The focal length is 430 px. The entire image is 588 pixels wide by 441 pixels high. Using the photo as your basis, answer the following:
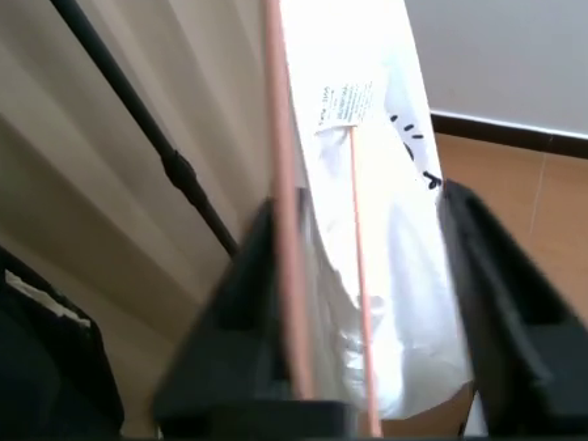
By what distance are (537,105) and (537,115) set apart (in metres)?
0.040

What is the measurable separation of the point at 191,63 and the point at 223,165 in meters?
0.261

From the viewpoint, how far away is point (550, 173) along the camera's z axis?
4.505 ft

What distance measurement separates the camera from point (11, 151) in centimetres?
69.7

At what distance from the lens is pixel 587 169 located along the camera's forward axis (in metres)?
1.343

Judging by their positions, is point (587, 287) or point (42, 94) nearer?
point (42, 94)

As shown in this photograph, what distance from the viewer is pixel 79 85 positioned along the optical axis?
0.730 meters

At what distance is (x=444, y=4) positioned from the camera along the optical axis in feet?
3.877

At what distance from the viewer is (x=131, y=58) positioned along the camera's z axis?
774 mm

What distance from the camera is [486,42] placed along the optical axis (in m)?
1.217

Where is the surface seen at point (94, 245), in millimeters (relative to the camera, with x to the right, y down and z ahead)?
(-384, 48, 870)

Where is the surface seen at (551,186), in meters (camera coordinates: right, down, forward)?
(0.866, -0.115, 1.343)

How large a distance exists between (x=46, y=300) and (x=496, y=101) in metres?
1.387

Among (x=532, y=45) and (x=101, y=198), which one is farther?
(x=532, y=45)

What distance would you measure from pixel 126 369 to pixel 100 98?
642mm

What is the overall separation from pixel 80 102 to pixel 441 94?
1.147m

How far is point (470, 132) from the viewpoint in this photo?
1514 millimetres

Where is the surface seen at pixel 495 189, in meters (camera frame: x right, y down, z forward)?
(0.694, -0.109, 1.401)

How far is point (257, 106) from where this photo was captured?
108.3 cm

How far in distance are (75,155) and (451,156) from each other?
1228mm

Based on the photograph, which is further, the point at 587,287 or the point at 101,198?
the point at 587,287
